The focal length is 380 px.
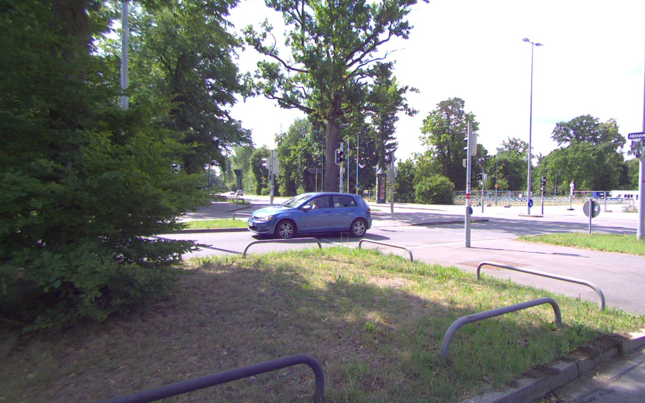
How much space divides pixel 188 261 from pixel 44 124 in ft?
11.3

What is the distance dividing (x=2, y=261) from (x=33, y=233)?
371mm

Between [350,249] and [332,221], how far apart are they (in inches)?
149

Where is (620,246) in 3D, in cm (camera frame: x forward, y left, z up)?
(991, -803, -117)

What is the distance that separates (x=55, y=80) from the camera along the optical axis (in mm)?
3668

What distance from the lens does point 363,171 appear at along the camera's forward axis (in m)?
74.8

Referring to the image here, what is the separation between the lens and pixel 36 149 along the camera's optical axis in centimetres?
383

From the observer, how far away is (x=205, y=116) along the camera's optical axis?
31522mm

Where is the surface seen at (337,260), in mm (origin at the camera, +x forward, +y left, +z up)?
(7246, -293, -1086)

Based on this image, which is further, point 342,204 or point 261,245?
point 342,204

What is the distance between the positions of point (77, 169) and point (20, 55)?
1.02 m

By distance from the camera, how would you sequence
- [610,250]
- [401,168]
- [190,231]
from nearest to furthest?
[610,250] → [190,231] → [401,168]

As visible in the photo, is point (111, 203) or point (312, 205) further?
point (312, 205)

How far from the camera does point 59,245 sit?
345 centimetres

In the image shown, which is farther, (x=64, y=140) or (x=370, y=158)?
(x=370, y=158)

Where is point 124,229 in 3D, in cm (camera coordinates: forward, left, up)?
(398, 205, -28)

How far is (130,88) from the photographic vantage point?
4.23 meters

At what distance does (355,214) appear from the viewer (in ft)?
41.3

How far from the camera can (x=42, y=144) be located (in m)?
4.03

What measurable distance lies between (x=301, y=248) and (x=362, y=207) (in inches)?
184

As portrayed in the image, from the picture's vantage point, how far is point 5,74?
3.63 meters

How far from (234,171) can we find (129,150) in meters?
30.3

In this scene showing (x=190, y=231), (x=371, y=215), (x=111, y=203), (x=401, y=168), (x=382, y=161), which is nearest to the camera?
(x=111, y=203)
